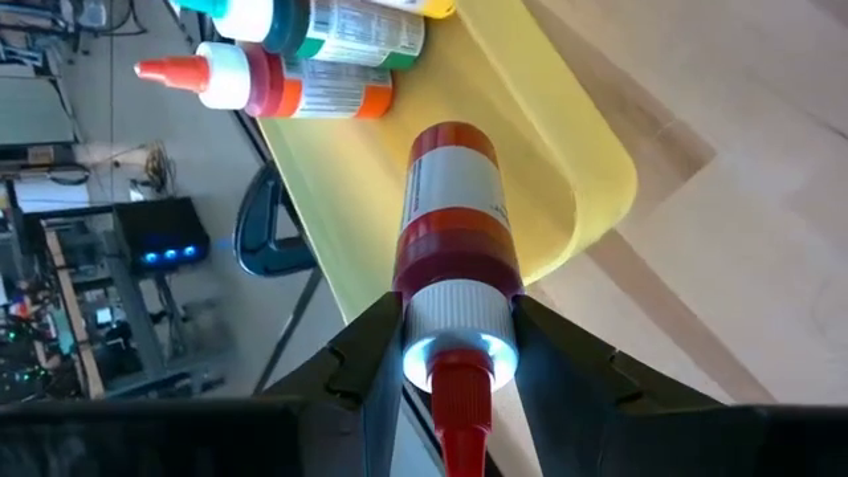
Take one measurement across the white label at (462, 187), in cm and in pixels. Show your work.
Physical size ≈ 3.0 cm
Edge pixels: (407, 187), (501, 187)
Apparent size = 501 − 407 = 94 px
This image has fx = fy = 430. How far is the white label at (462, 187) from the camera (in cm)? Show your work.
Depth = focal length × physical size / apparent size = 430 × 3.0 / 94 = 13.7 cm
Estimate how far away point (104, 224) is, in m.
3.224
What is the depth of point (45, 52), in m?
4.225
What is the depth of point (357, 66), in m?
0.216
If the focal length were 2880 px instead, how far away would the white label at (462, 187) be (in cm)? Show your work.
Depth = focal length × physical size / apparent size = 2880 × 3.0 / 94 = 91.9 cm
